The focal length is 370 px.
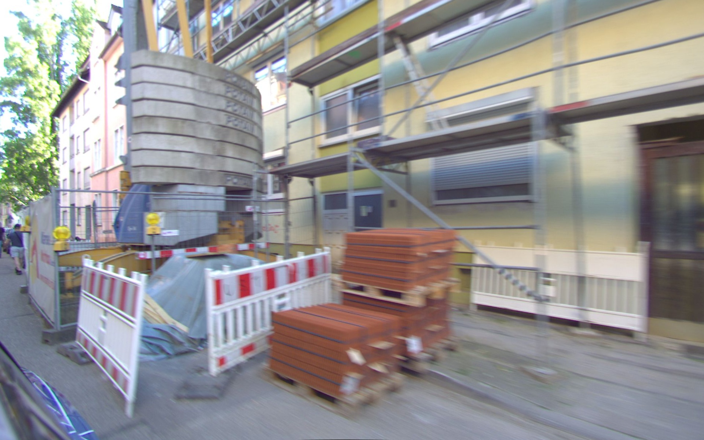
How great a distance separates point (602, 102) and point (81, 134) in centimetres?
3408

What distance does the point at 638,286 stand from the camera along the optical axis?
175 inches

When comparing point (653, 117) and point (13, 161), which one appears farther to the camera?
point (13, 161)

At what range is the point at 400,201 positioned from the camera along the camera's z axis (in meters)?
6.98

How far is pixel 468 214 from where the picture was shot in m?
6.01

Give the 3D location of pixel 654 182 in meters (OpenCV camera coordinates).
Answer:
(3.80, -0.44, 4.51)

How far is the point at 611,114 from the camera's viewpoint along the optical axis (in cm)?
389

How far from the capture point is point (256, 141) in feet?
25.8

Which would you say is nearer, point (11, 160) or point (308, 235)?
point (308, 235)

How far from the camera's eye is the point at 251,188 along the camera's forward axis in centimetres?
762

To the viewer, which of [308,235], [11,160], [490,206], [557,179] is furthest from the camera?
[11,160]

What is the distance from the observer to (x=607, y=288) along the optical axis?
4620mm

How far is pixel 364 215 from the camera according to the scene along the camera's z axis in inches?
309

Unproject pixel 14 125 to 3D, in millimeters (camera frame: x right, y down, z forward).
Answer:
(-36479, -9996, 40246)

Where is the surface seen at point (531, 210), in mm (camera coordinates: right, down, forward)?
(2695, -116, 5334)

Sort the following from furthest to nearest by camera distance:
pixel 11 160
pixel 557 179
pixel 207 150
1. pixel 11 160
2. pixel 207 150
3. pixel 557 179

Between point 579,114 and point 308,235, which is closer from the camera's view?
point 579,114

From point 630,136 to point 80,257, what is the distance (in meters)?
7.31

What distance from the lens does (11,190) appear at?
158 ft

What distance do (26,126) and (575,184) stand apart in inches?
2132

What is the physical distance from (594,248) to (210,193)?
6.12m

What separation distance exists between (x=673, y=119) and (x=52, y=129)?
2162 inches

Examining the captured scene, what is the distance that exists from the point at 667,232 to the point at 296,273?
6241 millimetres
